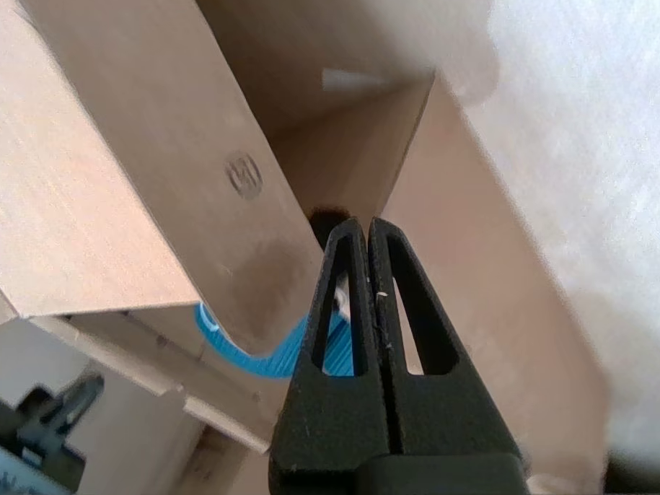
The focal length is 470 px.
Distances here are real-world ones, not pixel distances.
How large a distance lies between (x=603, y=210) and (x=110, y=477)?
0.812 metres

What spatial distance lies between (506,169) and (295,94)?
117mm

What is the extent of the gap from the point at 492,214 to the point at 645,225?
0.077 metres

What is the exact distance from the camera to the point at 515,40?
18.8 cm

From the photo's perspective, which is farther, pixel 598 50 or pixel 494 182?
pixel 494 182

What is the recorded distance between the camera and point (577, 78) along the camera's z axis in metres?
0.191

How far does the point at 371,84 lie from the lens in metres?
0.230

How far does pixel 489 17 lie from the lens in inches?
7.30

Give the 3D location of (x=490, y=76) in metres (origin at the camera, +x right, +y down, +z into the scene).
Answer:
(0.070, -0.074, 0.205)

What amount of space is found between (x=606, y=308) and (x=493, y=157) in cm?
13.8

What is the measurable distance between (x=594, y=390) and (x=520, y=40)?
0.274 meters

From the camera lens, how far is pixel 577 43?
0.181 meters

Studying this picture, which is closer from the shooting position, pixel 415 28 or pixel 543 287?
pixel 415 28

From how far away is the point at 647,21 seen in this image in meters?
0.166

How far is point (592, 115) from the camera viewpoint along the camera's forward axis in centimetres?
20.1

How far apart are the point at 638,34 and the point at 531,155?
68mm

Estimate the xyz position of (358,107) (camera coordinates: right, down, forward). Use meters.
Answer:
(0.015, -0.071, 0.239)

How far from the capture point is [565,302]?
1.006ft

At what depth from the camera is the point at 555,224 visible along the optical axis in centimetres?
25.8

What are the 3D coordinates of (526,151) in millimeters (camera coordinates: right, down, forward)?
(95, -46, 228)
